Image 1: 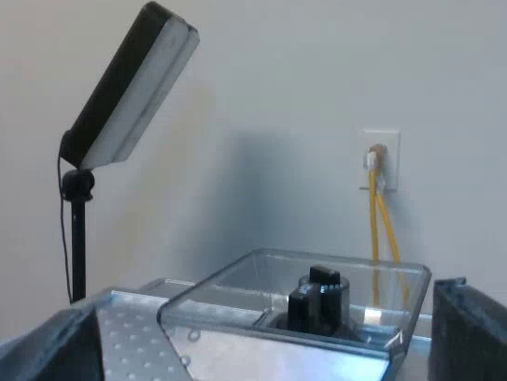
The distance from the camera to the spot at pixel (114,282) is 57.4 in.
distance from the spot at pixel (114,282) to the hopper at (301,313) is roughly 47.4 in
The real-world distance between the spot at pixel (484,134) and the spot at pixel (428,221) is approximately 7.7 in.
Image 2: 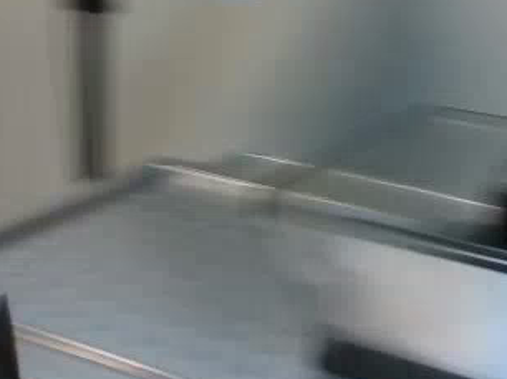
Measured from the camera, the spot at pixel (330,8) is 50.5 in away.
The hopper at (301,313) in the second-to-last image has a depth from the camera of 12.9 in.
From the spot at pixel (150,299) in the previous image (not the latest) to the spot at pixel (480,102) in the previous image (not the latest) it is 32.6 in.
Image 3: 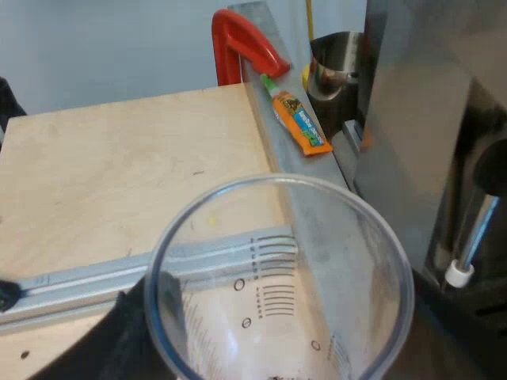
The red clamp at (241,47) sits 20.7 in from the camera.
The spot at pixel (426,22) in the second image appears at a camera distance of 48.1 in.
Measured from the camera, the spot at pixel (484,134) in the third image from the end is 43.0 in away.
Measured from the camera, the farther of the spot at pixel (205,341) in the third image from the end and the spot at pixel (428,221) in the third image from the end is the spot at pixel (428,221) in the third image from the end.
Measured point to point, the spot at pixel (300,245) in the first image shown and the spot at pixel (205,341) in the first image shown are 37.9 in apart.
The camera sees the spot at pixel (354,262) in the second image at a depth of 11.8 in.
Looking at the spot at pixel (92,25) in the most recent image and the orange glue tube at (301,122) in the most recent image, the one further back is the spot at pixel (92,25) in the most recent image.
